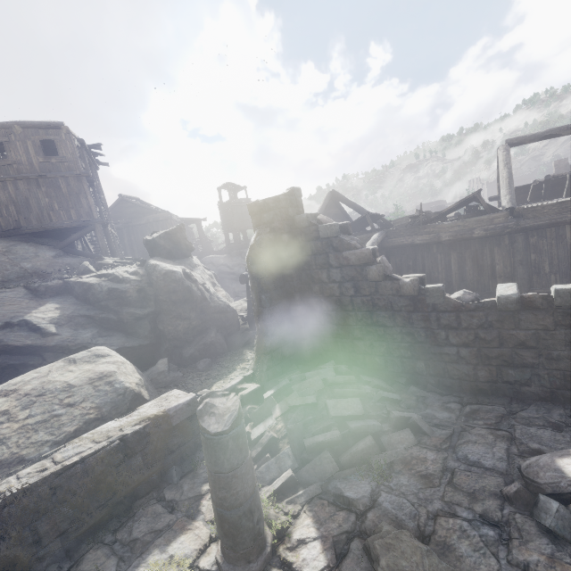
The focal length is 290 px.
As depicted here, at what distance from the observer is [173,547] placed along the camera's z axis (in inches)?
165

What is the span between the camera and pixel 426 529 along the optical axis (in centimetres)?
385

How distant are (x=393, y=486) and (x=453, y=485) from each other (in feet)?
2.90

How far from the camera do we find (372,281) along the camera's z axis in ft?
24.0

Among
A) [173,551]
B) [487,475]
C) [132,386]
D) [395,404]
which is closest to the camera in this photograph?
[173,551]

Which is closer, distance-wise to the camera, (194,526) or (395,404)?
(194,526)

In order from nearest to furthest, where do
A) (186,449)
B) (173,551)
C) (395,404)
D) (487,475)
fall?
(173,551)
(487,475)
(186,449)
(395,404)

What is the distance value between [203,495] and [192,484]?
15.9 inches

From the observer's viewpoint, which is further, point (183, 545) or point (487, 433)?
point (487, 433)

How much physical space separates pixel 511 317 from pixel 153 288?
1244 centimetres

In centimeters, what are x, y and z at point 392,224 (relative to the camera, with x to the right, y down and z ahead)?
(528, -303, 1414)

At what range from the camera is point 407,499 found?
14.2 ft

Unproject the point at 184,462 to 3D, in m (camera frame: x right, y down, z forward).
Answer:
(-2.07, 3.62, 5.84)

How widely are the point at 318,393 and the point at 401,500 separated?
8.43 feet

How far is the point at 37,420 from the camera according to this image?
20.8ft

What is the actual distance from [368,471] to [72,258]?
18501 mm

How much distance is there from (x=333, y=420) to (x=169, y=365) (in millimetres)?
8024

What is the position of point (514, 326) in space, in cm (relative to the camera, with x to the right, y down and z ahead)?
(463, 82, 578)

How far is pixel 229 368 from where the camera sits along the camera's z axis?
12016 millimetres

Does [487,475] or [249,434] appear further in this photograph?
[249,434]

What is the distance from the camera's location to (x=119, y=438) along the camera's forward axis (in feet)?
16.4

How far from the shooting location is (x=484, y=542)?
356cm

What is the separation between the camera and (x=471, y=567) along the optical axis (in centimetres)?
334
